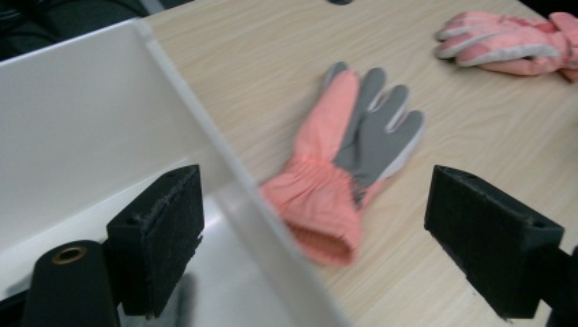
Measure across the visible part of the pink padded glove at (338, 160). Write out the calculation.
True size ≈ 8.7 cm
Opposite edges: (298, 136), (381, 185)
Size in the image = √((381 − 298)² + (185 − 136)²) = 96 px
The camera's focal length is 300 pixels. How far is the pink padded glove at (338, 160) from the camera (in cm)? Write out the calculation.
Distance from the camera = focal length × true size / size in the image = 300 × 8.7 / 96 = 27.2 cm
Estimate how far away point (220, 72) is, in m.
0.341
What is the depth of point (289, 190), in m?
0.242
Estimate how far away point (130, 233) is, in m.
0.062
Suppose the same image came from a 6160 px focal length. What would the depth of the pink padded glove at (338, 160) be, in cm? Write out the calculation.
Distance from the camera = focal length × true size / size in the image = 6160 × 8.7 / 96 = 558.2 cm
